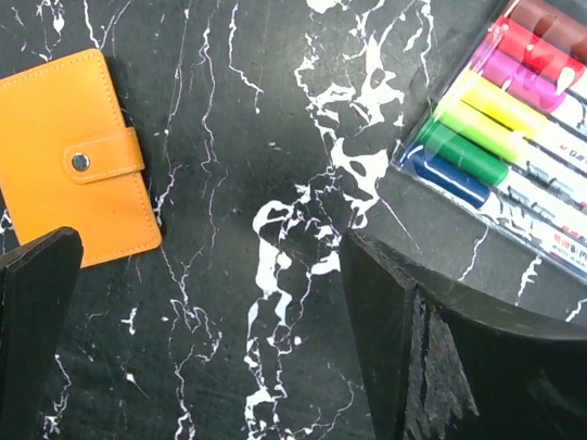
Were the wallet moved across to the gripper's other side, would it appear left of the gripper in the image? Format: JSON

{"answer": "no"}

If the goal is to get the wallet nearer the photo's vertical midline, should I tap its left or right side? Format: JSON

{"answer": "left"}

